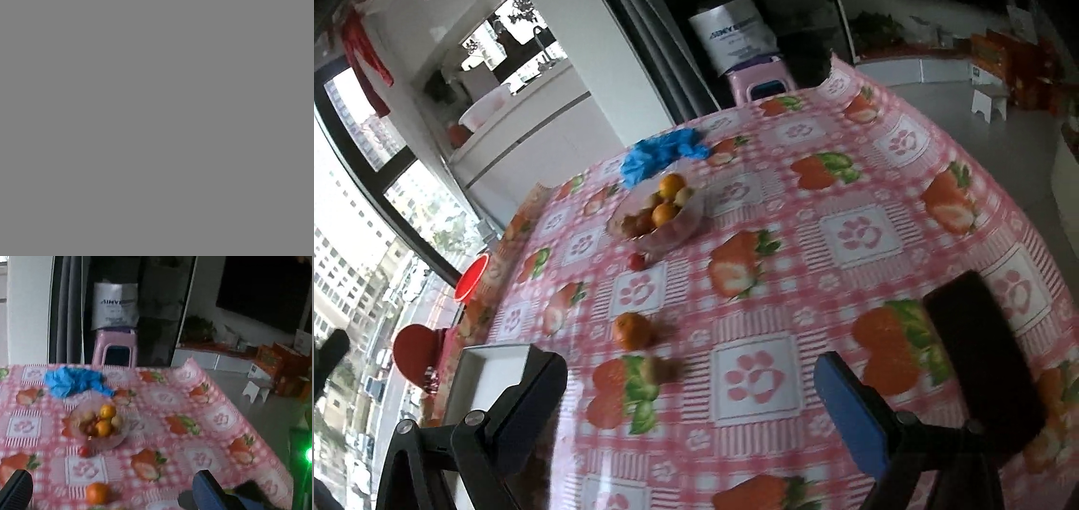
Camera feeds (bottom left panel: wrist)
The direct distance between the small red fruit @ (84,451) and the pink stool @ (116,338) works out to one hundred fourteen centimetres.
In camera coordinates, the loose orange @ (98,492) has a depth of thirty-one centimetres.
Measured from the camera, the crumpled blue cloth @ (75,380) is sixty centimetres away.
